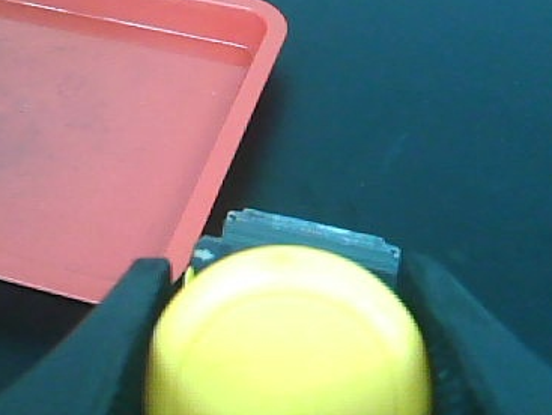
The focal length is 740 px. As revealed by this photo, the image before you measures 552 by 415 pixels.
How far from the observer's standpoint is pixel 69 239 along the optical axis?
431 mm

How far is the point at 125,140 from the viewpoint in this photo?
479mm

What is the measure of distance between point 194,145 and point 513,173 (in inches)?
8.02

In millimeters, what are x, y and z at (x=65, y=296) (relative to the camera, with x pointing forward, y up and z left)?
(411, -48, 113)

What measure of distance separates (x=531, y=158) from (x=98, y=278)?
28.0 cm

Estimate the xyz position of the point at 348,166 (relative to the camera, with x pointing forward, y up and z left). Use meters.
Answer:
(0.473, 0.026, -0.046)

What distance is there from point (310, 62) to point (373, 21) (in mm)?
71

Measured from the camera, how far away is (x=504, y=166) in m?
0.474

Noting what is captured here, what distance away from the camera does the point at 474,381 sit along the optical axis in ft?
0.268

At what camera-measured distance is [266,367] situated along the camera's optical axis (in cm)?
8.6

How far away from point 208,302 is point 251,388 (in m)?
0.019

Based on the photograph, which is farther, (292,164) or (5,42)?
(5,42)

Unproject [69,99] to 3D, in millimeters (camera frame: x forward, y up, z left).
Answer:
(502, 73, 140)

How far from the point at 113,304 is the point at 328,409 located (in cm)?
3.3

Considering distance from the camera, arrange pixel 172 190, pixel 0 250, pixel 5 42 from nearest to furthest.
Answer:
pixel 0 250 → pixel 172 190 → pixel 5 42

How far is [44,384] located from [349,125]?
1.405ft

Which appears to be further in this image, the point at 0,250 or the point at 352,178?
the point at 352,178

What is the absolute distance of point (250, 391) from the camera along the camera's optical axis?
82 mm

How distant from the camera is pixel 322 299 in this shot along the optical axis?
0.336 ft

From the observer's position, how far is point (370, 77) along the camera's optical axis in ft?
1.722

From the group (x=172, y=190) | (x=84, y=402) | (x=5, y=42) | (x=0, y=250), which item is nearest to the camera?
(x=84, y=402)

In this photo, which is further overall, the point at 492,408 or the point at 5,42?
the point at 5,42

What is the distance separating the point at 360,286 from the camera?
10.1 centimetres
